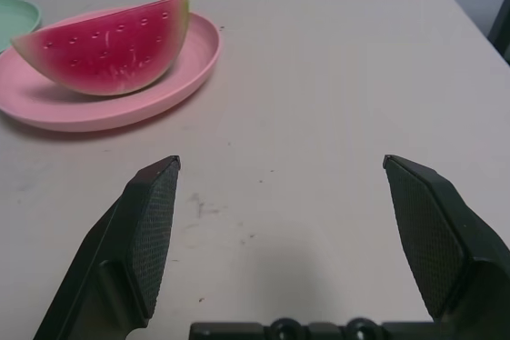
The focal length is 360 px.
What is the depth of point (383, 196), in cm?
21.6
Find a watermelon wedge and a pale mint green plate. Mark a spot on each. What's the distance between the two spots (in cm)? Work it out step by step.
Watermelon wedge: pixel (115, 54), depth ≈ 25.7 cm
Pale mint green plate: pixel (1, 19), depth ≈ 38.8 cm
Offset in the image plane ≈ 19.0 cm
Depth offset = 38.8 - 25.7 = 13.1 cm
Distance = √(offset in the image plane² + depth offset²) = √(19.0² + 13.1²) = 23.1 cm
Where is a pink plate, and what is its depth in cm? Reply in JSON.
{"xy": [17, 90], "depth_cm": 28.9}
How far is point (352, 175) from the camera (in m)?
0.228
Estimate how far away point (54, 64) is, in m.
0.252
